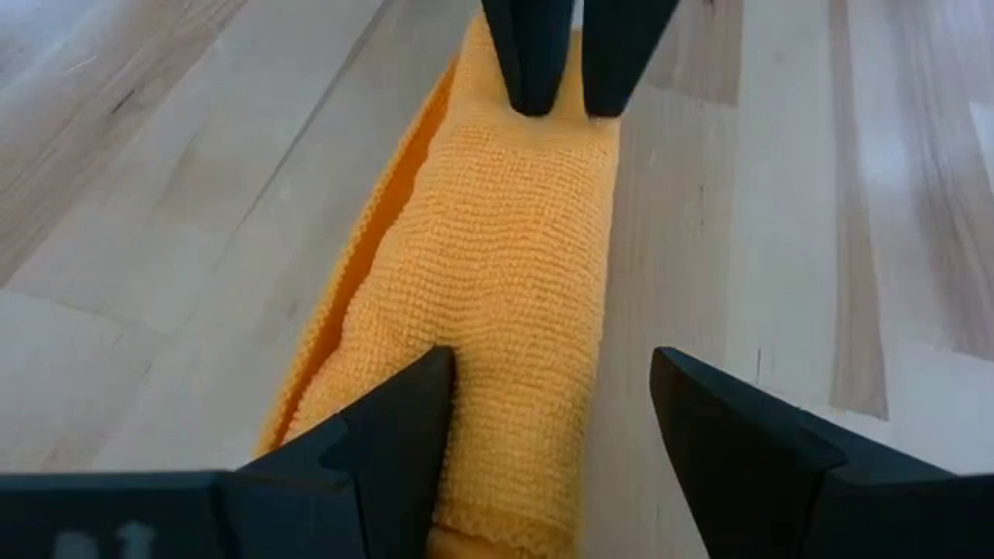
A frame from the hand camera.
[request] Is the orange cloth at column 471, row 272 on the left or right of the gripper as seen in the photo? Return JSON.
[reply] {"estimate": "left"}
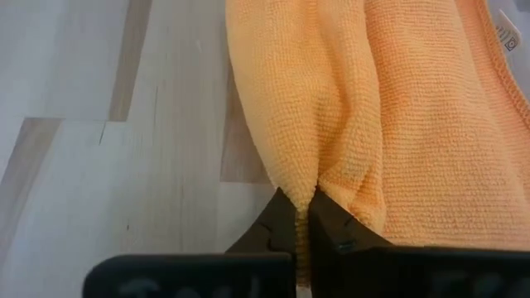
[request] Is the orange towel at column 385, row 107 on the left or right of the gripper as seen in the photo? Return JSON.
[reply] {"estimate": "right"}
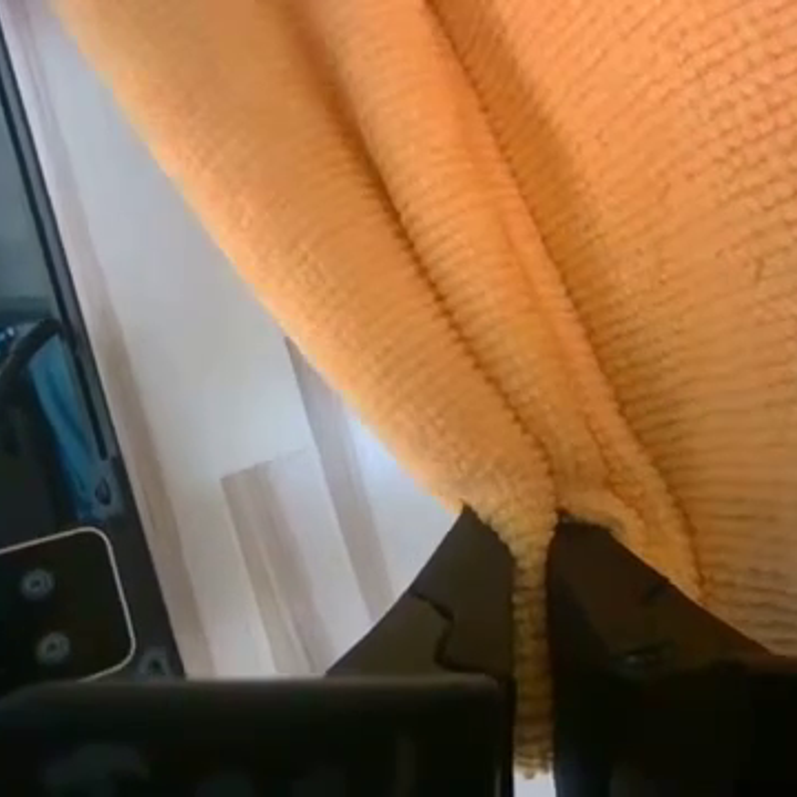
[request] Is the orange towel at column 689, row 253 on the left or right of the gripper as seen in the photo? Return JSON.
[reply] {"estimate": "right"}
